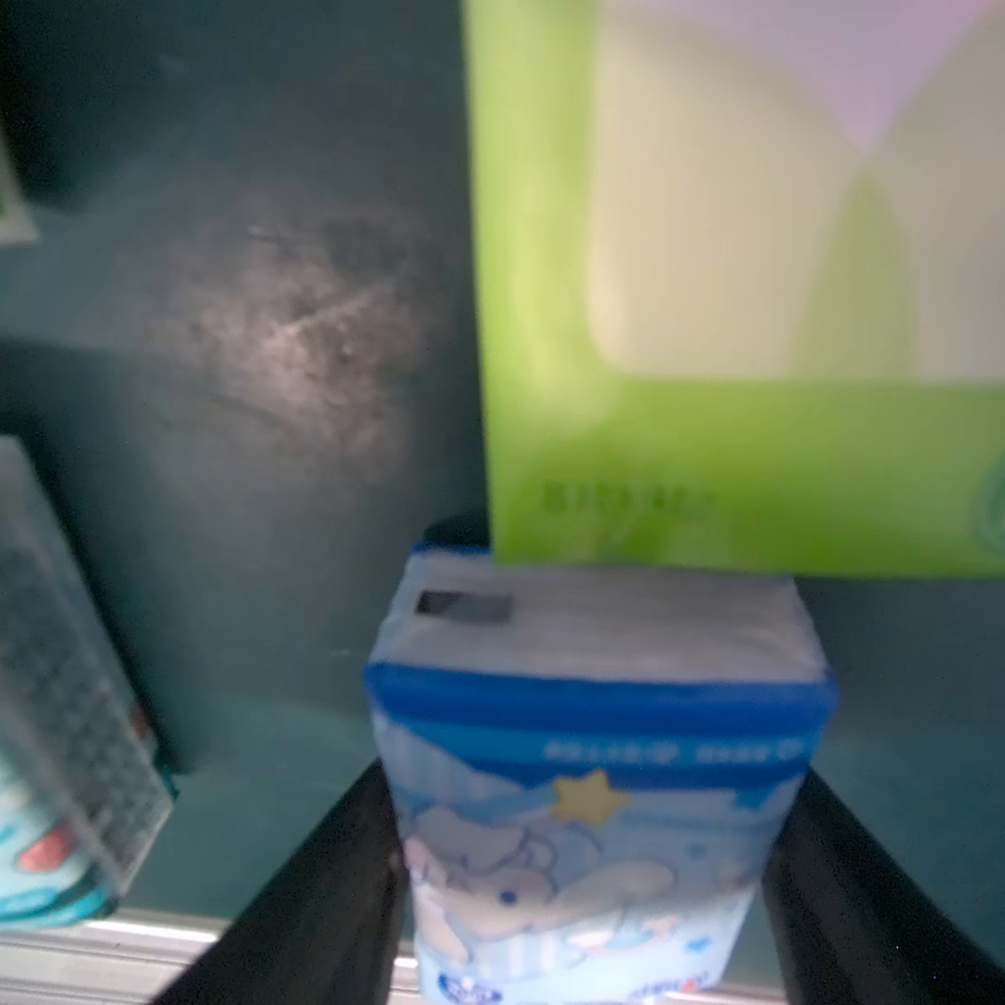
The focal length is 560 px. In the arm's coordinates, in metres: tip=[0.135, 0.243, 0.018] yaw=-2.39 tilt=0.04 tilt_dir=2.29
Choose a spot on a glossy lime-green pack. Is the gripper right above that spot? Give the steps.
Glossy lime-green pack: pixel (810, 260)
Where the gripper would land: (597, 816)
Offset right in the picture: about 0.012 m
Offset up in the picture: about 0.083 m
Picture right, in the arm's axes = (cos(yaw), sin(yaw)) = (cos(-2.39), sin(-2.39)) = (-0.731, -0.683)
Picture up, in the arm's axes = (-sin(yaw), cos(yaw)) = (0.683, -0.731)
Move = offset right * picture right + offset up * picture up = 0.012 * (-0.731, -0.683) + 0.083 * (0.683, -0.731) = (0.048, -0.069) m
Target = tip + move = (0.135, 0.243) + (0.048, -0.069) = (0.183, 0.174) m
Distance to move = sqrt(0.048^2 + (-0.069)^2) = 0.084 m
Lined up (within 0.02 m)? 0.084 >= 0.02, so no
